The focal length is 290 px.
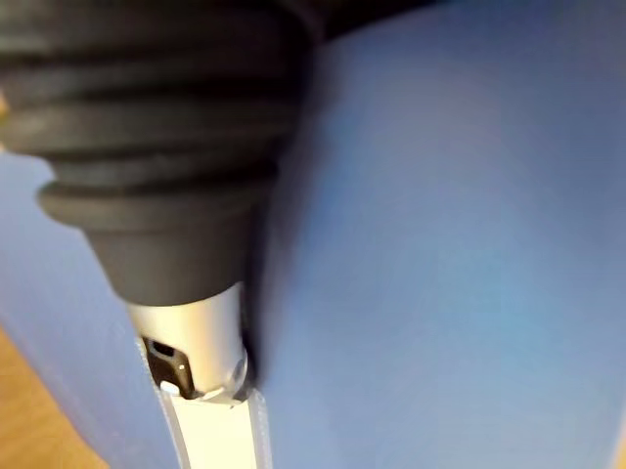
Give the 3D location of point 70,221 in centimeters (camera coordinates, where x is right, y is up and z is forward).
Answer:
(-4.7, 0.5, 5.9)

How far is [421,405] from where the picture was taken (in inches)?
4.44

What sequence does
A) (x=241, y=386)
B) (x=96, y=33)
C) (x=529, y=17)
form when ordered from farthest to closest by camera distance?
(x=241, y=386)
(x=529, y=17)
(x=96, y=33)

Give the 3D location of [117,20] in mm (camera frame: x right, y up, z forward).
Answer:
(-26, 32, 41)

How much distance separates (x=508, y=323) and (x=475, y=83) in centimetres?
6.9

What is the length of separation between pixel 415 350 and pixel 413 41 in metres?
0.10

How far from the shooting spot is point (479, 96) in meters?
0.07

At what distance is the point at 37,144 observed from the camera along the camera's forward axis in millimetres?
51

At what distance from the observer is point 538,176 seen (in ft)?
0.24

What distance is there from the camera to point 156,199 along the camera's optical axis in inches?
2.16

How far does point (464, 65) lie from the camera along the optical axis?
71 mm

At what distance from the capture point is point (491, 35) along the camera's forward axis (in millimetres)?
67

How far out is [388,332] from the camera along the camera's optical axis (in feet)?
0.34

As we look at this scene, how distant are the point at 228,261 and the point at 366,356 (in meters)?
0.07

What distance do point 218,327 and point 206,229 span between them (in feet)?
0.12

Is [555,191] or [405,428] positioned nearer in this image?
[555,191]

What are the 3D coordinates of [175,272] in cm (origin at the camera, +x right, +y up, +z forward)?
(-3.0, -0.6, 6.9)

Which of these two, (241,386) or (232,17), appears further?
(241,386)

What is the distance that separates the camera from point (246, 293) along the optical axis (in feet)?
0.41

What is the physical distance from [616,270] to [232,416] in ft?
0.45

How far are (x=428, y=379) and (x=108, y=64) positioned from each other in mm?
125

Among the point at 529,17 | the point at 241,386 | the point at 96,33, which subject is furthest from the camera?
the point at 241,386

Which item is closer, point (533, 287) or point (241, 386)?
point (533, 287)
